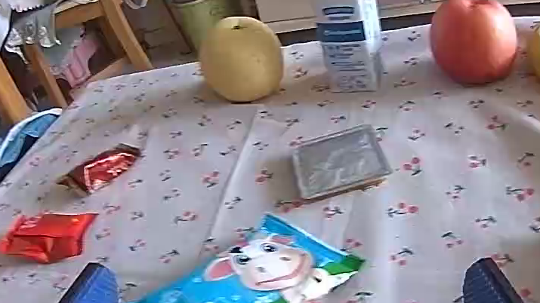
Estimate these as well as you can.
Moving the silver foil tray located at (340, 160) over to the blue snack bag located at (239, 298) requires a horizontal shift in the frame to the left.
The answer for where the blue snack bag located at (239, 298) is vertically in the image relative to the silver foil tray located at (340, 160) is down.
